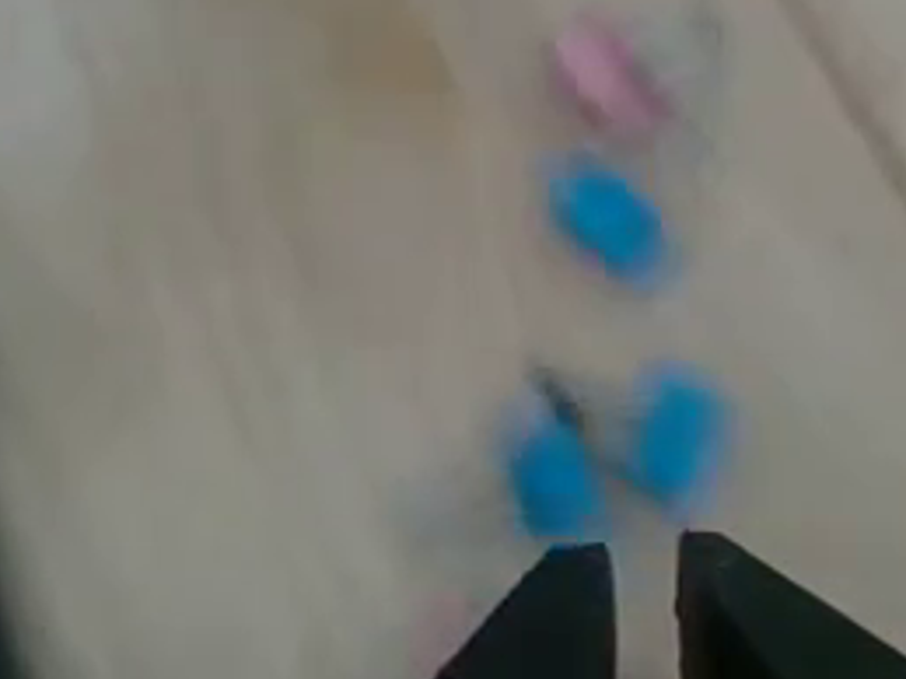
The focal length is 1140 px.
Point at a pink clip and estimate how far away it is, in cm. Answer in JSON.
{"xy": [596, 61], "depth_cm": 15.9}
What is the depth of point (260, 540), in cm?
14.6
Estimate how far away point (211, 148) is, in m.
0.159
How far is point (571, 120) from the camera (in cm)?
15.7
